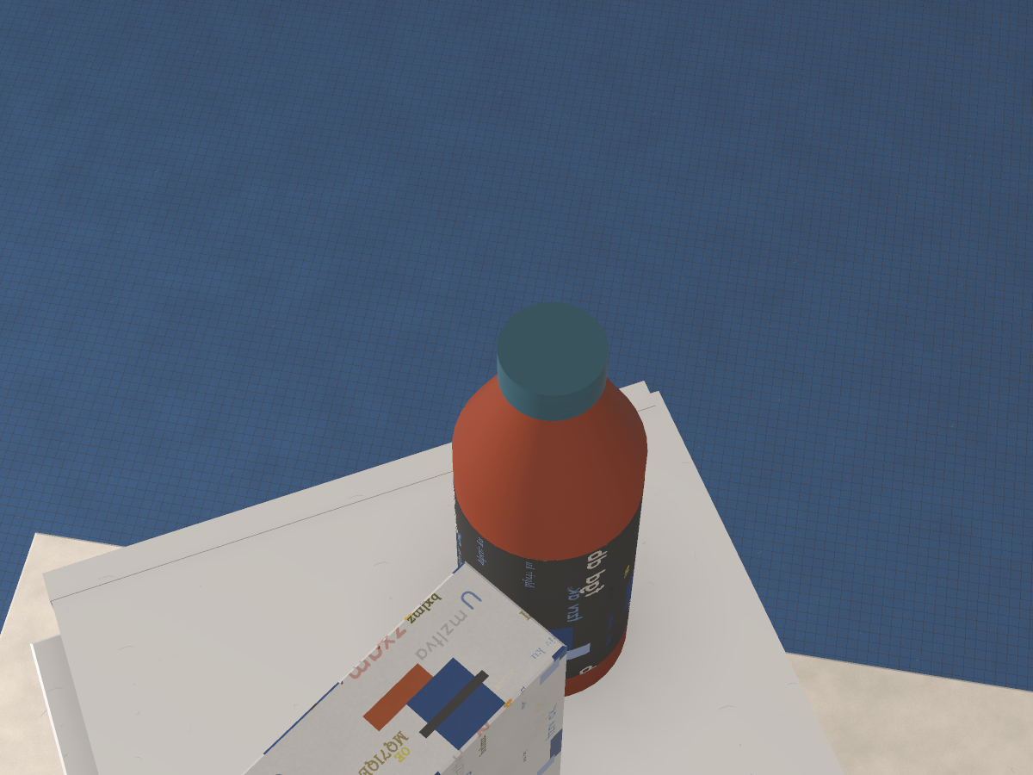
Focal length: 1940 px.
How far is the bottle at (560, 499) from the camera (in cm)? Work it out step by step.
Actual span ≈ 5.5 cm
Edges: (453, 487), (640, 508)
Span in the image = √((640 - 453)² + (508 - 487)²) = 188 px
Distance from the camera = focal length × actual span / span in the image = 1940 × 5.5 / 188 = 56.8 cm
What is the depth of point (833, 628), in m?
2.24
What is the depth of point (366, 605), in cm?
67.0
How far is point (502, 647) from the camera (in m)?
0.47
